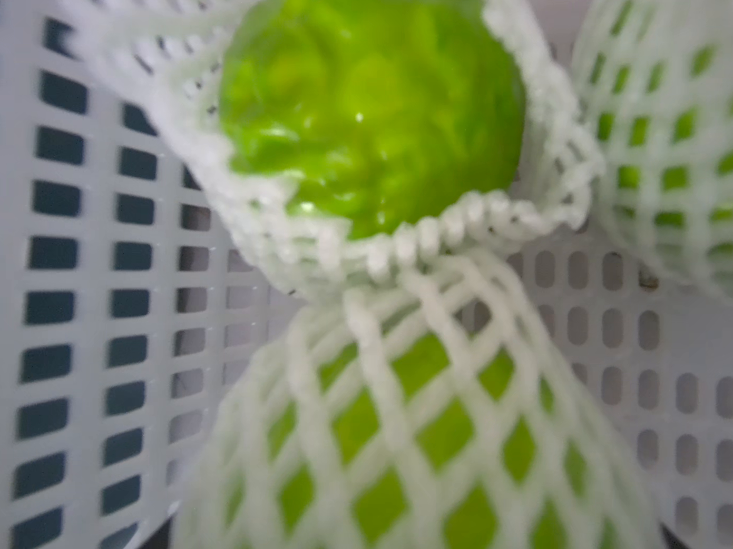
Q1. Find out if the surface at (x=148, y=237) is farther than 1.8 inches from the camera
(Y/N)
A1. Y

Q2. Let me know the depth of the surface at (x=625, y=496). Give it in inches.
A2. Approximately 2.3 inches

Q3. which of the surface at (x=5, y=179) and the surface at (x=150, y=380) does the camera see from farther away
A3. The surface at (x=150, y=380)

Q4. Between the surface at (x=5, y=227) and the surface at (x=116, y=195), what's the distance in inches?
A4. Approximately 0.7 inches

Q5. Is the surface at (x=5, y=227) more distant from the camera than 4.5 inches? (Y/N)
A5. N

